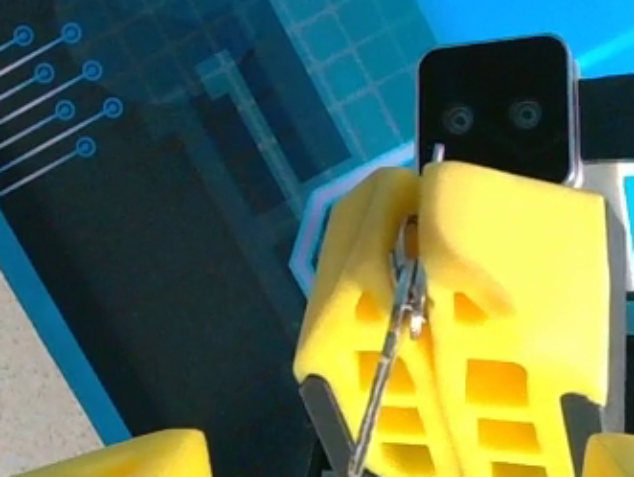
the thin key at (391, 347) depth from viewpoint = 0.108 m
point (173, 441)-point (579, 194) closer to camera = point (173, 441)
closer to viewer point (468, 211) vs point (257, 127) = point (468, 211)
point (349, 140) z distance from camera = 0.650 m
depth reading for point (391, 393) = 0.117 m
